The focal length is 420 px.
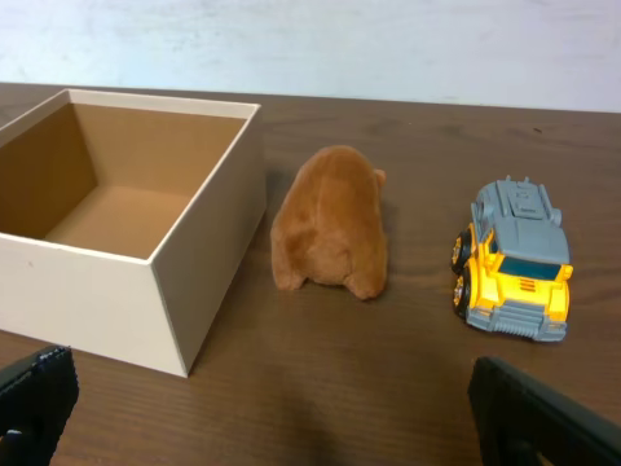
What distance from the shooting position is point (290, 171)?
45.2 centimetres

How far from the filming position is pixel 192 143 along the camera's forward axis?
1.177 feet

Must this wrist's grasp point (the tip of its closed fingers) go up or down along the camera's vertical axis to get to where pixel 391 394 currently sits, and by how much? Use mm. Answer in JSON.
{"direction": "down", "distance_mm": 64}

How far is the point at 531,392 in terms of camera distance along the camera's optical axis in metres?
0.080

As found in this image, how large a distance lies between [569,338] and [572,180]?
21.5cm

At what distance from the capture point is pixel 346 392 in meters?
0.260

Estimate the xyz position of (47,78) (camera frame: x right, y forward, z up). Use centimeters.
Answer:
(-42.2, 62.8, 24.8)

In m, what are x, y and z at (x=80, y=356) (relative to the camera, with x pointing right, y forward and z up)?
(-0.156, 0.270, -0.084)

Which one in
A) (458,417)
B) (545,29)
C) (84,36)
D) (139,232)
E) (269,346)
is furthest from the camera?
(84,36)

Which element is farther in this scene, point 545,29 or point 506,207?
point 545,29

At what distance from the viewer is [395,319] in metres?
0.305

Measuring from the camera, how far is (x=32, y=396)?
7.6 centimetres

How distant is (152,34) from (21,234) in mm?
372

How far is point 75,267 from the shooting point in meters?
0.200

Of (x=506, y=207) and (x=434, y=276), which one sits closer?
(x=506, y=207)

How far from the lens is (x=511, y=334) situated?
29.8cm

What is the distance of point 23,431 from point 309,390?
202 millimetres

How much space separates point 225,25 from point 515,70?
14.93 inches

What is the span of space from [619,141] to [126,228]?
1.799ft

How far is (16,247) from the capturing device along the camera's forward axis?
0.654 feet

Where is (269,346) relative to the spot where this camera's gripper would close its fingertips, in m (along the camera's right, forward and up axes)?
(-0.018, 0.189, -0.042)

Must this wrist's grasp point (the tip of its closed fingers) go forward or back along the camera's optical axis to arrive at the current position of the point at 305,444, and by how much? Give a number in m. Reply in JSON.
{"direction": "forward", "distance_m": 0.141}

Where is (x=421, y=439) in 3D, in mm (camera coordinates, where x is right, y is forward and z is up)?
(61, 241, -115)

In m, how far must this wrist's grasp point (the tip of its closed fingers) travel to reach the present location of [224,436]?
0.168

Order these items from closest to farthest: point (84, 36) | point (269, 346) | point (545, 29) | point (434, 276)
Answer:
point (269, 346) → point (434, 276) → point (545, 29) → point (84, 36)

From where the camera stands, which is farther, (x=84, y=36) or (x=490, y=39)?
(x=84, y=36)

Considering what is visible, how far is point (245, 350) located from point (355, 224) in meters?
0.112
